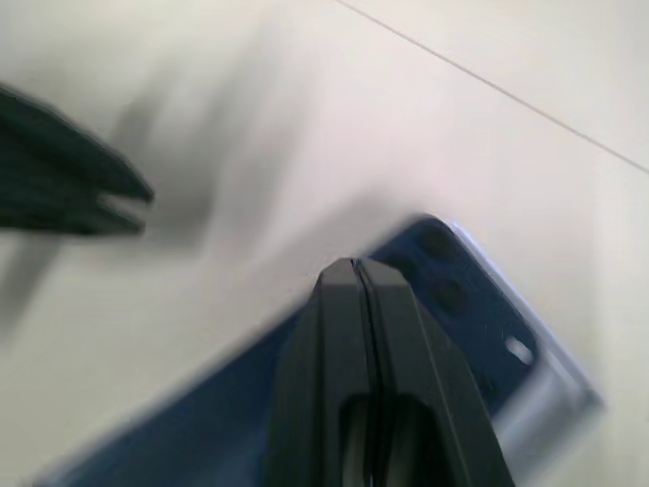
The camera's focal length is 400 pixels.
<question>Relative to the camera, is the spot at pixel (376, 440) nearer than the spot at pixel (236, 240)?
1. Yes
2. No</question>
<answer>1</answer>
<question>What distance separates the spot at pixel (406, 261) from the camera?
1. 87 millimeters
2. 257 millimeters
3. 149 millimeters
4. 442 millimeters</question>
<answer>3</answer>
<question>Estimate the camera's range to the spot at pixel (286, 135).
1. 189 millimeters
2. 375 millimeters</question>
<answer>1</answer>
